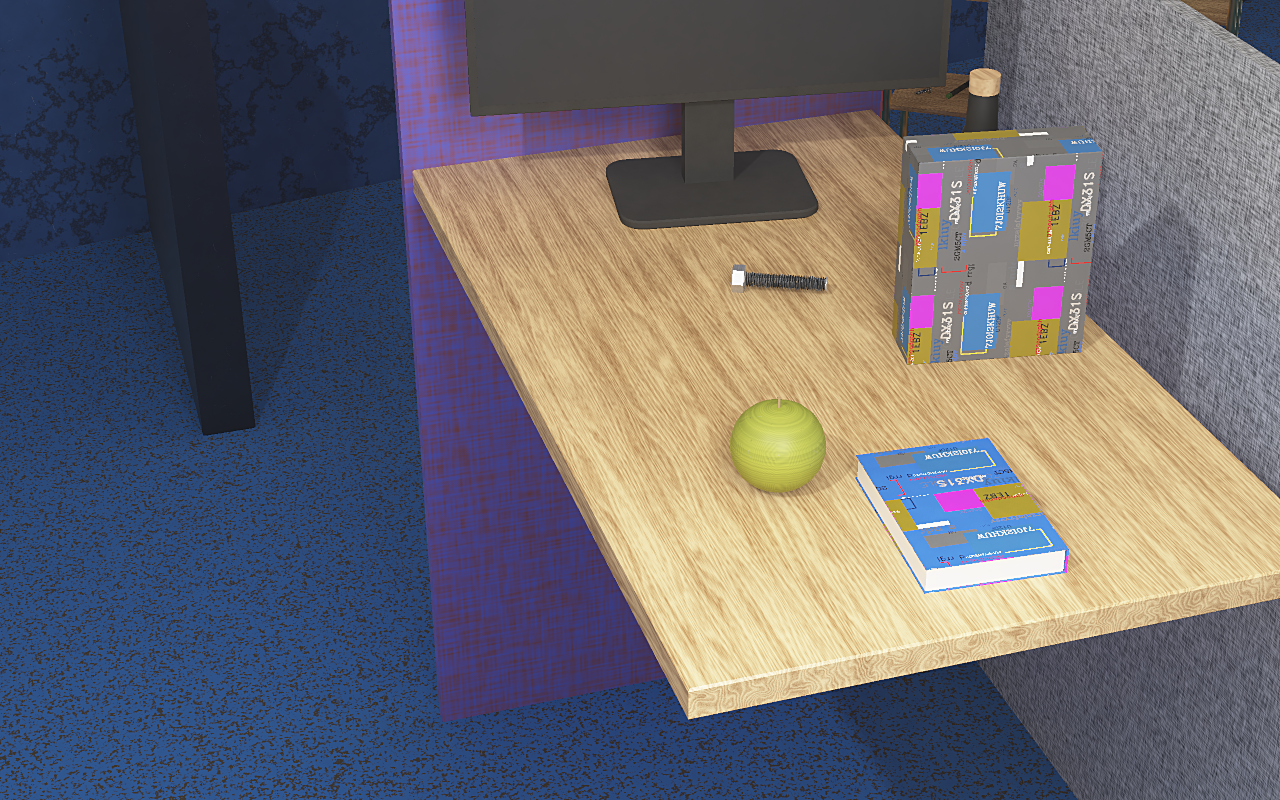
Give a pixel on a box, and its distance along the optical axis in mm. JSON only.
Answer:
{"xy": [994, 243], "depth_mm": 1989}

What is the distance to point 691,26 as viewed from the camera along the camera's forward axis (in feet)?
7.486

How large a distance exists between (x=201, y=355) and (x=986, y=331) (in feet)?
5.661

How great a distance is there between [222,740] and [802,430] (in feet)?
4.246

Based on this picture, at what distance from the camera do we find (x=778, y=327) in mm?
2112

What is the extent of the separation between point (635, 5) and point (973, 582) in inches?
32.45

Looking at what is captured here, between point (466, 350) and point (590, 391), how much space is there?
60.3 cm

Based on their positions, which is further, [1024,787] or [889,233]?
[1024,787]

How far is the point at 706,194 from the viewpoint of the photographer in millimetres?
2360

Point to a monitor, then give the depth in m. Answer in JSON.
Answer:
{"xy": [702, 77], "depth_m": 2.313}

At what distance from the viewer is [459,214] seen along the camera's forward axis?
2.344 meters

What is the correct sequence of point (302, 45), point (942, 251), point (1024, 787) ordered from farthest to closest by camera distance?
point (302, 45) → point (1024, 787) → point (942, 251)

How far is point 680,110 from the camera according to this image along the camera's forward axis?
251.3 cm

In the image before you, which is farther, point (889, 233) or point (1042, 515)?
point (889, 233)

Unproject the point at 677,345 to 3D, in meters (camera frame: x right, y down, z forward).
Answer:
(0.037, -0.053, 2.082)

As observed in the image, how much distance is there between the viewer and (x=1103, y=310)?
2.429 m

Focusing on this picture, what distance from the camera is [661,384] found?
6.616 feet

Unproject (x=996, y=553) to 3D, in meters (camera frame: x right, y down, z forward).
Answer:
(0.289, 0.124, 1.727)

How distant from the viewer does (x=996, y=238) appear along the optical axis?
1987 millimetres
